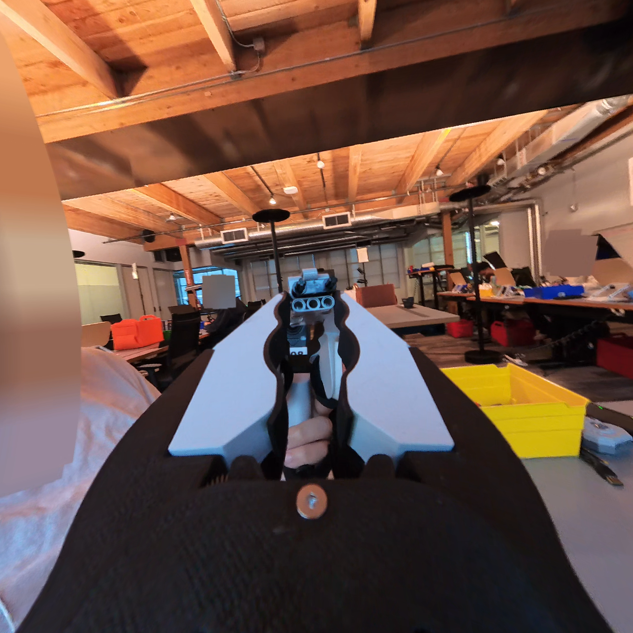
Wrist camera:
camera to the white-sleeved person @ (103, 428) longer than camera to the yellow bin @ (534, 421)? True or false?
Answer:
False.
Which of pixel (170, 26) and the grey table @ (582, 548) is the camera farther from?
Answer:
Pixel (170, 26).
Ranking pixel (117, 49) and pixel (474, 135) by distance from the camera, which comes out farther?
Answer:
Pixel (474, 135).
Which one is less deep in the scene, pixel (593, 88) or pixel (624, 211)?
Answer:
Pixel (593, 88).
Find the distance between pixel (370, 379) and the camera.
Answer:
Approx. 0.08 m.
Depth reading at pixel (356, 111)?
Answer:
Approx. 2.71 m.
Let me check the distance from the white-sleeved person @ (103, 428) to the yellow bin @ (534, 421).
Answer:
Approx. 0.60 m.
